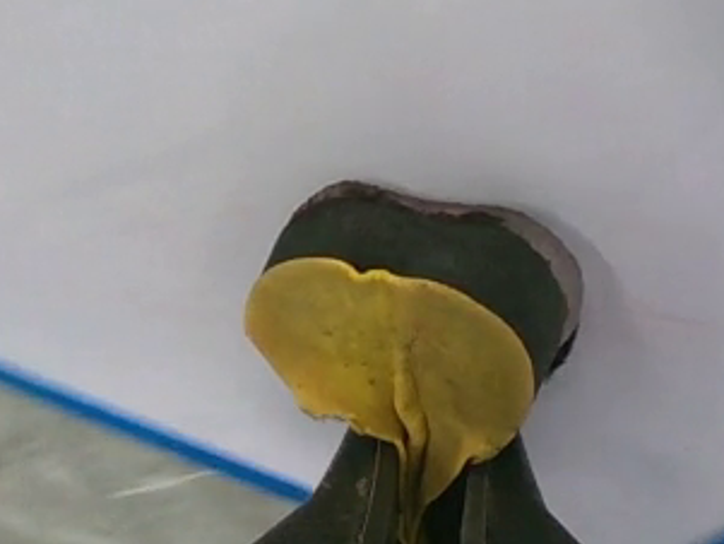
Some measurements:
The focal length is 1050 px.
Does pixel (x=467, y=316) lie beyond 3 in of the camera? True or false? true
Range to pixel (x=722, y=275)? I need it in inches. Its depth is about 7.4 in.
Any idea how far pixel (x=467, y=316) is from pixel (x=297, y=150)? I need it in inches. About 3.2 in, straight-line.
